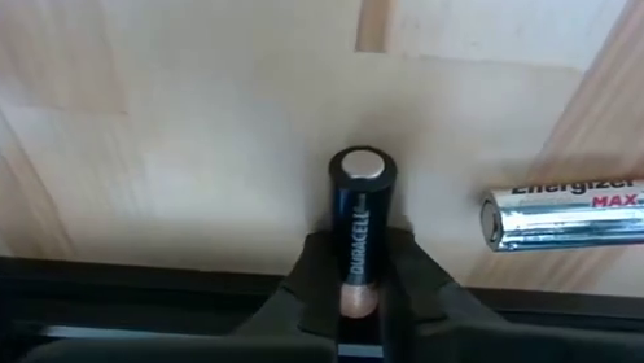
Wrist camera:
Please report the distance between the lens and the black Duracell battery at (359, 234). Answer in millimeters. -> about 88mm
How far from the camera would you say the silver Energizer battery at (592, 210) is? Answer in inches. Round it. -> about 3in
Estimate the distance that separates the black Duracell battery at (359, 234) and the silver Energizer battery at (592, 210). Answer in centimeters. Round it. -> about 5cm
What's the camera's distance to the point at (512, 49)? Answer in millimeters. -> about 73mm
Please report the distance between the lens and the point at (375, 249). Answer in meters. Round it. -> about 0.09m
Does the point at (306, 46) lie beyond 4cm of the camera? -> yes
